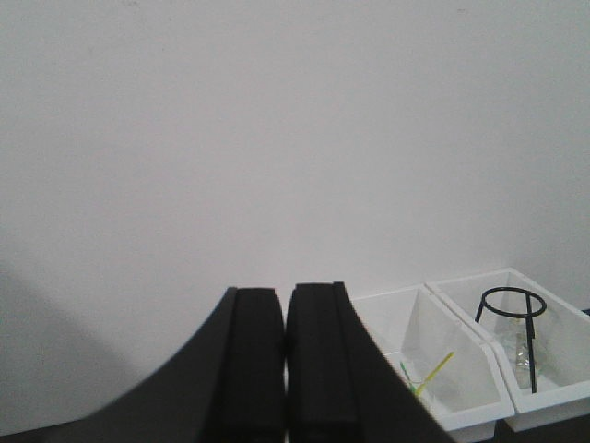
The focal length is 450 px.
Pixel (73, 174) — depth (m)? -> 0.612 meters
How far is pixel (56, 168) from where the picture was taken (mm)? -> 606 millimeters
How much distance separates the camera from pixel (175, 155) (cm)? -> 62.8 centimeters
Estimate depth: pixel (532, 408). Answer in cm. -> 53.8 centimeters
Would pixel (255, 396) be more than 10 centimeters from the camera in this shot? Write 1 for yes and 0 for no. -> 0
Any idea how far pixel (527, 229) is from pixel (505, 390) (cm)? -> 31.3 centimeters
